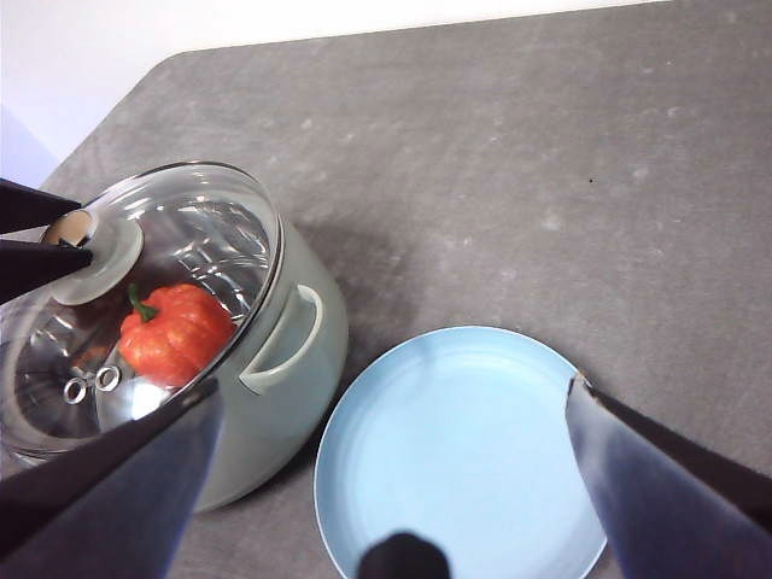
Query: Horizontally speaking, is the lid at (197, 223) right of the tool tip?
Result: nope
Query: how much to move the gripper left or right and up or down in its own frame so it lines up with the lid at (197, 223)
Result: 17.0 centimetres left, 4.6 centimetres down
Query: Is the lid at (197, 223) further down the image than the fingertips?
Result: nope
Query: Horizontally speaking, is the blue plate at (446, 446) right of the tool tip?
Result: yep
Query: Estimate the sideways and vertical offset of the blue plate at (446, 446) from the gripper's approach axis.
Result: 3.7 centimetres right, 17.3 centimetres down
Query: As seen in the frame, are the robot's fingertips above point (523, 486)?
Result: yep
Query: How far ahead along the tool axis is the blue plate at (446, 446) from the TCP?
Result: 20.4 centimetres
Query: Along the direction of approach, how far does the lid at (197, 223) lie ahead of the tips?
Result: 34.3 centimetres
